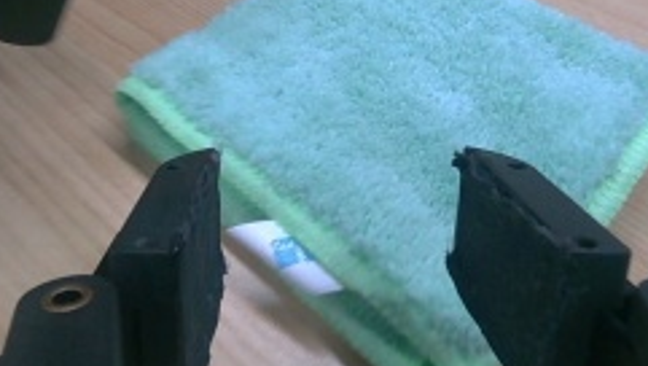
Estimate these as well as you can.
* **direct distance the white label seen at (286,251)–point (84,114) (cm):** 10
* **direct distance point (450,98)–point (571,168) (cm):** 4
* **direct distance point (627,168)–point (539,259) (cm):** 9
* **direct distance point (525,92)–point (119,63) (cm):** 14
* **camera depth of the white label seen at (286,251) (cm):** 14
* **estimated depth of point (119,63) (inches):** 8
